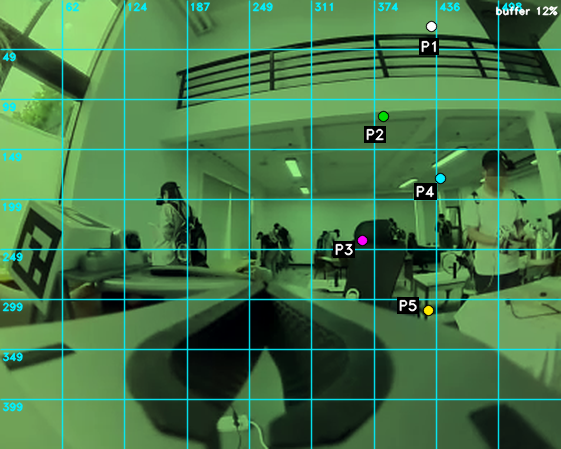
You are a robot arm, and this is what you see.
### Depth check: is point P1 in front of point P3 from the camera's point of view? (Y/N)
N.

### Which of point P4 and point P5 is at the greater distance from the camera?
point P4

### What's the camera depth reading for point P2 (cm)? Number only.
217

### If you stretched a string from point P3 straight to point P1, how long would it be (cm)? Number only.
335

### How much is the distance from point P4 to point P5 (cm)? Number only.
432

